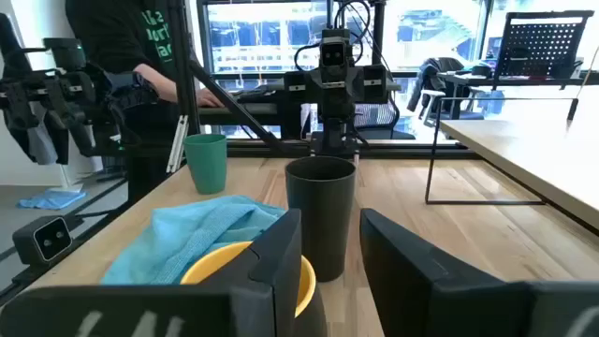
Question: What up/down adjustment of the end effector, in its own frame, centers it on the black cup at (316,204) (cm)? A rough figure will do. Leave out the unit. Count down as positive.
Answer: 9

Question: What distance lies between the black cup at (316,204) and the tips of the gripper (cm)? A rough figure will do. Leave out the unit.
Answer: 20

